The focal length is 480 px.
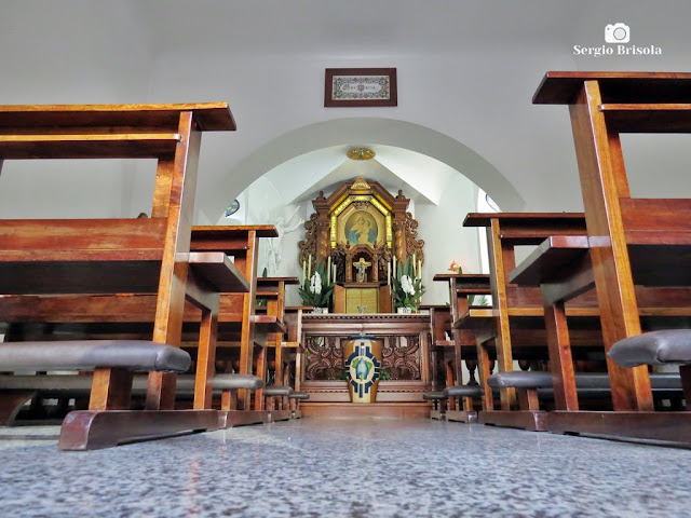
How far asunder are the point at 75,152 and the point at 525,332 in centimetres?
202

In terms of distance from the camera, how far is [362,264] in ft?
26.6

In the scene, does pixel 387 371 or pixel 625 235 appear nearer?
pixel 625 235

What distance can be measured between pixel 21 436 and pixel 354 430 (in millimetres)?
970

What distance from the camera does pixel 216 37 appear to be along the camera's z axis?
4016mm

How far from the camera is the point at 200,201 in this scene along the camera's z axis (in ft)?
12.3

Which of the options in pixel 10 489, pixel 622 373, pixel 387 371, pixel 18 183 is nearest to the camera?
pixel 10 489

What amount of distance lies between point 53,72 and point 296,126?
5.65ft

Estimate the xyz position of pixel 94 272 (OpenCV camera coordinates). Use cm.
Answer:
(-73, 4, 140)

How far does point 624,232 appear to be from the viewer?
1.18 metres

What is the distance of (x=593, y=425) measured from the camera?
1.14 m

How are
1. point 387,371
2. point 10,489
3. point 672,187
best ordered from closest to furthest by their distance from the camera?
point 10,489 → point 672,187 → point 387,371

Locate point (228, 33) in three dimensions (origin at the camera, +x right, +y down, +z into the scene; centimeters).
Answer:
(-97, -187, 399)

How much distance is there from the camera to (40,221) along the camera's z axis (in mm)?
1329

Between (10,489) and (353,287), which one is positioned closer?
(10,489)

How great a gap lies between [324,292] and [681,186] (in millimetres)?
4658

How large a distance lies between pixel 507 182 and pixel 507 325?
2.09 metres

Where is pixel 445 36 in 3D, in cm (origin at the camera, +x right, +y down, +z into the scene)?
(84, -187, 404)

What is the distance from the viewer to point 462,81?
13.4 ft

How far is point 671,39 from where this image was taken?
3.64m

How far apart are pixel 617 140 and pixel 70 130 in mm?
1610

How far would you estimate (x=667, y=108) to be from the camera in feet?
4.11
